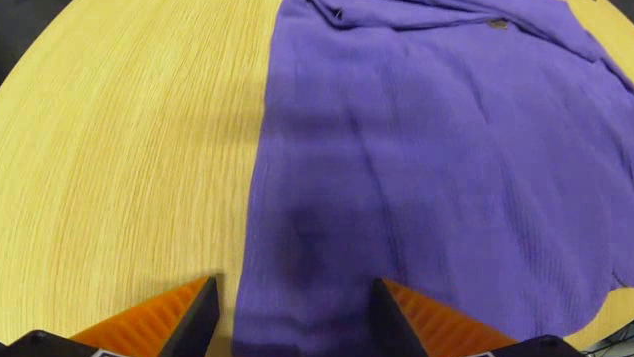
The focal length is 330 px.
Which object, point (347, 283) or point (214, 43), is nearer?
point (347, 283)

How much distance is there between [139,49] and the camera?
25.5 centimetres

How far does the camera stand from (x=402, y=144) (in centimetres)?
20.0

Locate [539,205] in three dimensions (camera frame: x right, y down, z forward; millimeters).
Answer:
(150, 22, 177)

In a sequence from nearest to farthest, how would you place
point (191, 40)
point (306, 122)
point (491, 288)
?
point (491, 288) → point (306, 122) → point (191, 40)

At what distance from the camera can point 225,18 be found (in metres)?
0.271

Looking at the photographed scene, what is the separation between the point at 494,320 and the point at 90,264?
0.244 metres

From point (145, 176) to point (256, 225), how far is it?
8.7 centimetres

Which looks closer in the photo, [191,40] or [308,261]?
[308,261]

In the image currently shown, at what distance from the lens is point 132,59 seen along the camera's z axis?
248 mm

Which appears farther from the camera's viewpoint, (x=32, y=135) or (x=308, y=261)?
(x=32, y=135)

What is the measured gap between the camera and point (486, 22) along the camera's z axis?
0.282 meters

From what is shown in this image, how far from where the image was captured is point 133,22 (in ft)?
0.915

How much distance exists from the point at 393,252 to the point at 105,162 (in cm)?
20.4

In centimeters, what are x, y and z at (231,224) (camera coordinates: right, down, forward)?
(-4.9, 3.0, 17.7)

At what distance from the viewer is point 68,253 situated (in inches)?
6.36

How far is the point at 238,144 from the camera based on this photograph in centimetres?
20.2

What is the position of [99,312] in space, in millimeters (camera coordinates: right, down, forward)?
(-129, 96, 145)

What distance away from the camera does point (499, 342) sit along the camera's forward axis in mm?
81

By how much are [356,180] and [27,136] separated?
296 mm

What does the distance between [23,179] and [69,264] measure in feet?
0.355

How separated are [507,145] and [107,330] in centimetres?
25.5

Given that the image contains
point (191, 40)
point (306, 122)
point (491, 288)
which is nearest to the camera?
point (491, 288)
